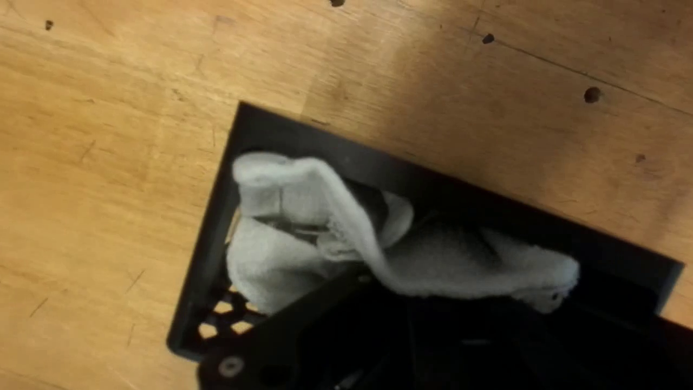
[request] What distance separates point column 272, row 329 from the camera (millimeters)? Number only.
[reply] 98
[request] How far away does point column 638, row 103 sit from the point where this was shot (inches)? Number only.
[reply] 9.1
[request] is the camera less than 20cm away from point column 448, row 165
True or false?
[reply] false
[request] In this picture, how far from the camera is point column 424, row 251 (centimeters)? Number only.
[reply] 14.2
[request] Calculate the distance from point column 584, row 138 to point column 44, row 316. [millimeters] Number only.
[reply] 361
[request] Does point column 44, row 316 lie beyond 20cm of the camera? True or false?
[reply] true
